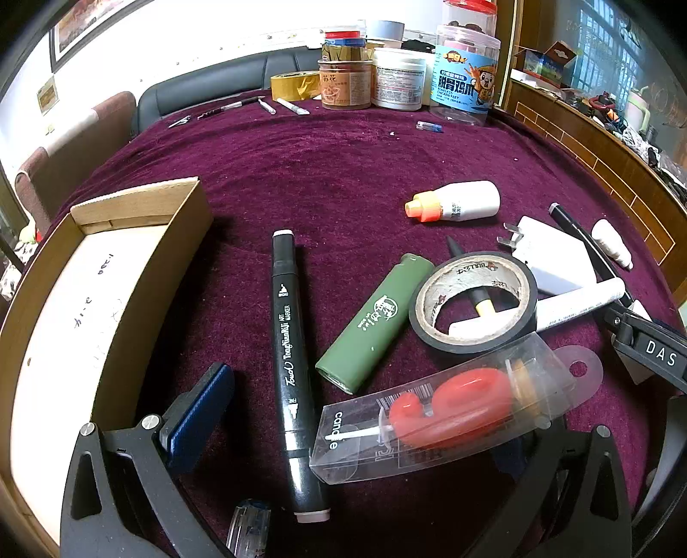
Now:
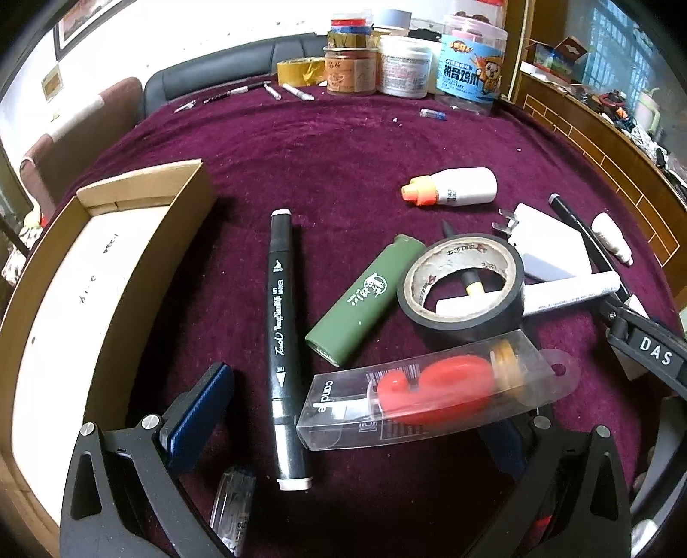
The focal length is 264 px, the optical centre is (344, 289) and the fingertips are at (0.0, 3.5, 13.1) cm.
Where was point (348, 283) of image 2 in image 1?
[356, 306]
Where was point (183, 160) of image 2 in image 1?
[178, 178]
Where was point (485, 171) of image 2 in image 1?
[488, 184]
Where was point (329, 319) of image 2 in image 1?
[340, 346]
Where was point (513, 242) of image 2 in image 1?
[522, 258]
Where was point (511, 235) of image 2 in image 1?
[515, 248]
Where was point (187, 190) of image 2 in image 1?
[185, 208]
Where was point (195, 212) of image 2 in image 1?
[193, 232]
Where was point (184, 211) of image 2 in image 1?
[182, 230]
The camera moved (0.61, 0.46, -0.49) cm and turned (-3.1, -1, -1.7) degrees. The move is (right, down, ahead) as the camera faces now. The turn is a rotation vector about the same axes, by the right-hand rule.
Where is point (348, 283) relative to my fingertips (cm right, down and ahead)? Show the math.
Same point in image 1: (356, 306)
Lens distortion: too large to triangulate
Depth ≈ 13.8 cm
Right of the camera = (x - centre x) * depth / focal length = (348 - 344) * 13.8 / 264 = 0.2 cm
Down from the camera = (y - centre y) * depth / focal length = (283 - 289) * 13.8 / 264 = -0.3 cm
From the fingertips = (right, down, depth) - fingertips = (0.2, -0.3, 13.8) - (0.0, 3.5, 13.1) = (0.2, -3.8, 0.7) cm
Between the fingers? no
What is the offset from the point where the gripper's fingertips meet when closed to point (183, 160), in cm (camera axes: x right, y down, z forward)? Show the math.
Same point in image 1: (178, 178)
Lens distortion: too large to triangulate
Depth ≈ 22.6 cm
Right of the camera ≈ -17.9 cm
Down from the camera ≈ -14.2 cm
From the fingertips = (right, down, depth) - fingertips = (-17.9, -14.2, 22.6) - (0.0, 3.5, 13.1) = (-17.9, -17.7, 9.5) cm
Between the fingers? no
